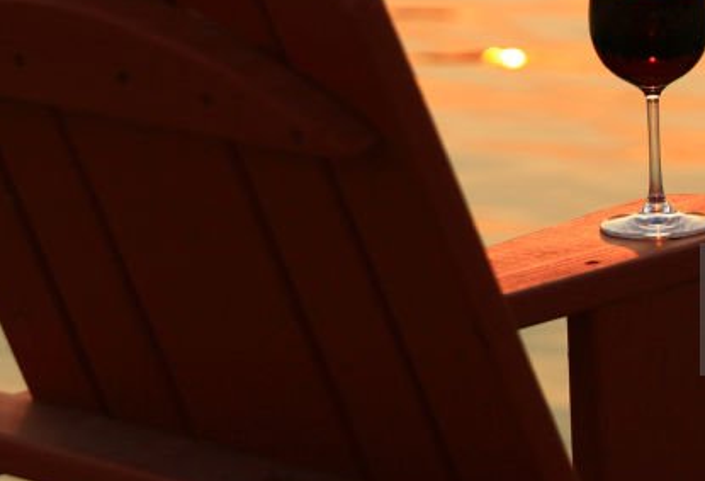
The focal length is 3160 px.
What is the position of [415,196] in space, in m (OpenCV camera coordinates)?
(0.05, -0.03, 2.30)

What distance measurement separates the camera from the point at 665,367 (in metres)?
3.21

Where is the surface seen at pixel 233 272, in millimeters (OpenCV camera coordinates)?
(-95, 26, 2534)

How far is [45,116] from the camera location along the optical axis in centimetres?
260

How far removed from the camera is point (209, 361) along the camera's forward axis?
262cm

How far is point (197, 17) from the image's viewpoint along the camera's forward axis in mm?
2404

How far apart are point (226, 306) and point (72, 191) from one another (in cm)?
17

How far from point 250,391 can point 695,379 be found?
777 millimetres

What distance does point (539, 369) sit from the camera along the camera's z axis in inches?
196

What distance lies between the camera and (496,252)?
10.4ft

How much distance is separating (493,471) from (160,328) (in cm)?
36

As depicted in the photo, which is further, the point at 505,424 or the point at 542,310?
the point at 542,310

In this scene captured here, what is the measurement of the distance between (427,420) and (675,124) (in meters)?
3.91

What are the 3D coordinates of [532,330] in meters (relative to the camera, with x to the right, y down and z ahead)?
(0.30, 0.15, 5.33)

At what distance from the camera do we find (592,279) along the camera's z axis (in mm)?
3066

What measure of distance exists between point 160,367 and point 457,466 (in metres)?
0.33

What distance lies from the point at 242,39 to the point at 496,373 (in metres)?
0.31

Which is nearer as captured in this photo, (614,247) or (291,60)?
(291,60)

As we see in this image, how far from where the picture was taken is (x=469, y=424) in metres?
2.42

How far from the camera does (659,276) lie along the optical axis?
10.3 ft

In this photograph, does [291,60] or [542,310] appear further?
[542,310]
